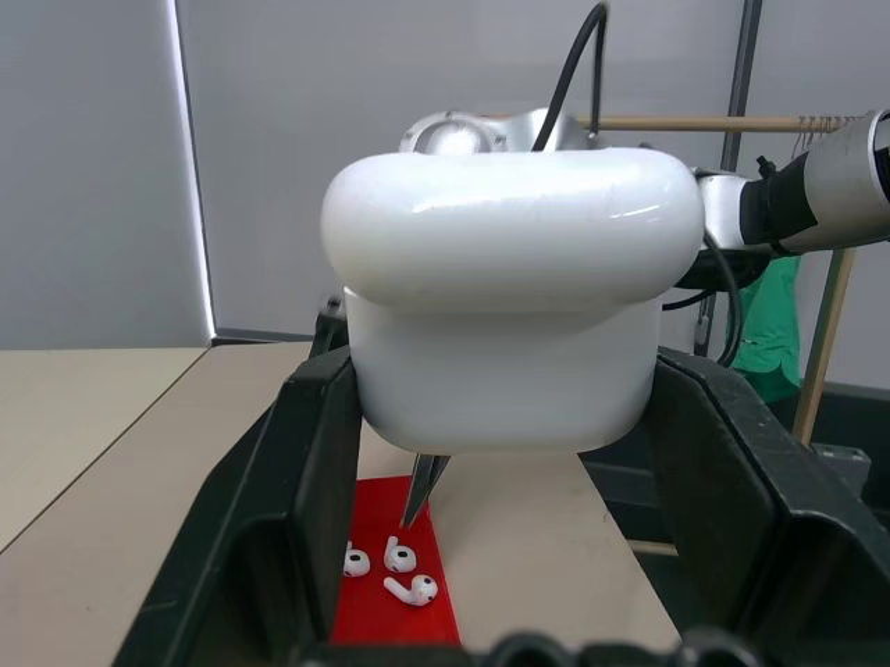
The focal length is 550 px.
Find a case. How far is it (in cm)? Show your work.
Position in the image: (508, 320)
Edge pixels: (510, 152), (514, 448)
Span in pixels = √((514 − 510)² + (448 − 152)²) = 296 px
Real span ≈ 4.7 cm
Depth = focal length × real span / span in pixels = 550 × 4.7 / 296 = 8.7 cm
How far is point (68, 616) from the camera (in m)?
0.289
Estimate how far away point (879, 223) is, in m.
0.292
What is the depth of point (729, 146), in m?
1.085
